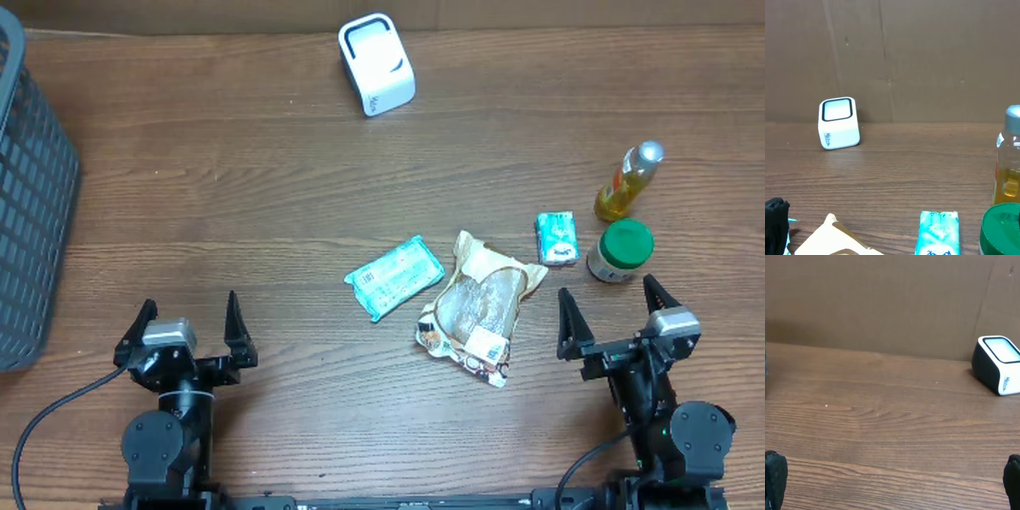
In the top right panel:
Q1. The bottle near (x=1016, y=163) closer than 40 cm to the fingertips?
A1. Yes.

